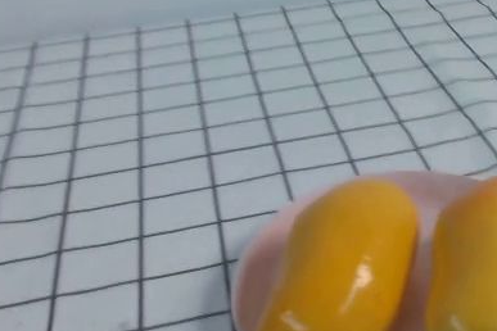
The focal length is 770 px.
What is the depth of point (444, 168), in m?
0.510
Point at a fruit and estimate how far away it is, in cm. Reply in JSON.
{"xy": [333, 303], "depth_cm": 35.0}
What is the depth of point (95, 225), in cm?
48.6
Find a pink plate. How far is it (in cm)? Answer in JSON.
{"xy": [433, 190], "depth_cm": 47.0}
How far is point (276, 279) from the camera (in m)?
0.373
